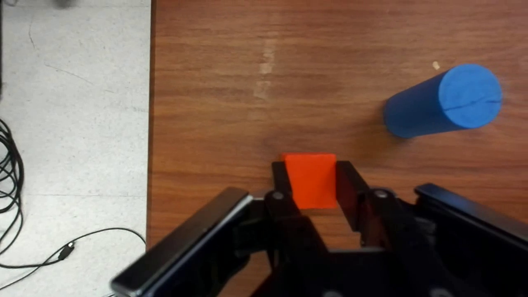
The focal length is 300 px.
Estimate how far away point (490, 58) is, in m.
0.202
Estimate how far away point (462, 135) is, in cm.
19.9
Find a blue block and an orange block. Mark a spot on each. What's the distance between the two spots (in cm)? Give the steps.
Blue block: pixel (451, 103), depth ≈ 13.8 cm
Orange block: pixel (310, 166), depth ≈ 16.7 cm
Difference across the image ≈ 6.7 cm
Depth difference = 16.7 - 13.8 = 2.9 cm
Distance = √(difference across the image² + depth difference²) = √(6.7² + 2.9²) = 7.3 cm
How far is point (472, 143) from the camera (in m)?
0.199
